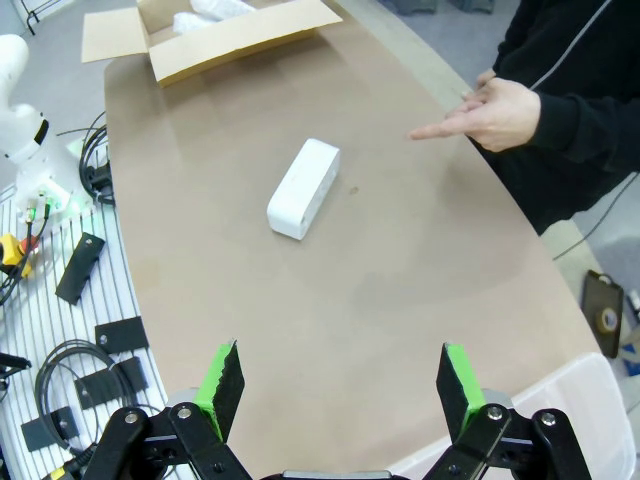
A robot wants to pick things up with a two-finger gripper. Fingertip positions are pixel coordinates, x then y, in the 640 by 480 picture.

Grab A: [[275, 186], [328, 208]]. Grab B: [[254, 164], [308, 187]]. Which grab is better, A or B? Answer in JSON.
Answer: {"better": "A", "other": "finger_hits_object"}

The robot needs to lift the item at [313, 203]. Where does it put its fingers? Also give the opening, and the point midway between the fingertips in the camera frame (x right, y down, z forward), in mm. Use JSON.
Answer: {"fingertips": [[278, 180], [330, 207]], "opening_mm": 85, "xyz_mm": [-22, -74, 492]}

